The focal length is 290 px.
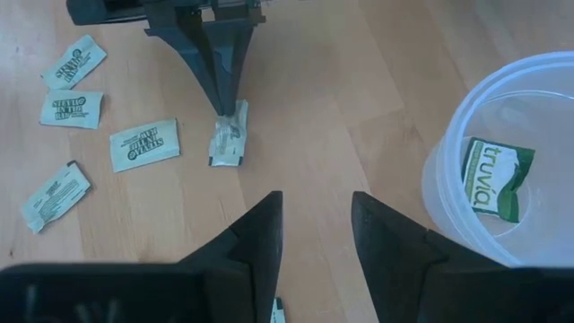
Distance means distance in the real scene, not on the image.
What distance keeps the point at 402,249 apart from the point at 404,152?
16.3 centimetres

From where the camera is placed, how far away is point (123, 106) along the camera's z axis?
0.261 metres

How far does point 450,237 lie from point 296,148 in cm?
12.4

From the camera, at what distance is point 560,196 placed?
0.634 feet

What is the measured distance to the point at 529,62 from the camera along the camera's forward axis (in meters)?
0.134

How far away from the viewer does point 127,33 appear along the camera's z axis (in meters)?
0.278

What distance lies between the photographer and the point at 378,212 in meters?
0.087

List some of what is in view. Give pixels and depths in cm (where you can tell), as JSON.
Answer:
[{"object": "green-and-white Truvia sachet", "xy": [496, 176], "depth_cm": 19.7}, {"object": "clear round cup", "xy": [549, 144]}]

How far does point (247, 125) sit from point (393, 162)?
11.8cm

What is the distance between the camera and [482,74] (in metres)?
0.221

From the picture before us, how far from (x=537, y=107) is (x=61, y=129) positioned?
14.57 inches

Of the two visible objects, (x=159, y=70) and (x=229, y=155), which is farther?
(x=159, y=70)

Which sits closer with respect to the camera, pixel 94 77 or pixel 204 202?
pixel 204 202

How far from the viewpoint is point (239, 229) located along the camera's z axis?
0.075m

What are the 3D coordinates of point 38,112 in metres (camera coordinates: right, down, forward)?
(-0.234, -0.045, 0.272)

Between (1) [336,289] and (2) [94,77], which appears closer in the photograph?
(1) [336,289]

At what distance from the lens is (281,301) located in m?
0.207

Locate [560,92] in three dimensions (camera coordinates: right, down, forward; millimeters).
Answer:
(142, -35, 148)
